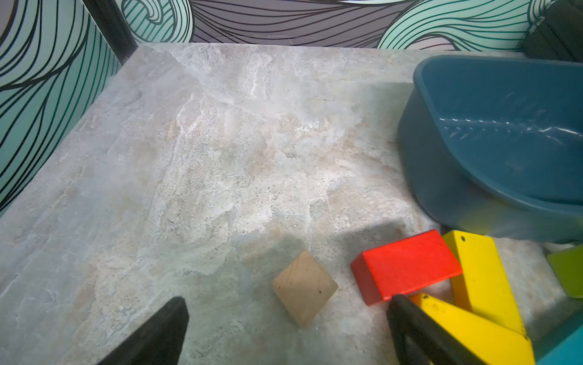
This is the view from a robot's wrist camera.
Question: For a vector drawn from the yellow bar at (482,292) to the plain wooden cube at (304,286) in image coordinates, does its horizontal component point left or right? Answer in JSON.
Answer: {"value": "left"}

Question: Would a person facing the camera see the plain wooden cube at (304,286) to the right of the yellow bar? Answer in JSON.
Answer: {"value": "yes"}

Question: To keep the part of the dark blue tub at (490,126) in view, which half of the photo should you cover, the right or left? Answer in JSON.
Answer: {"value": "left"}

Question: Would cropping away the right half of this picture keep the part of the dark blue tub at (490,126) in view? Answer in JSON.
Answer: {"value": "no"}

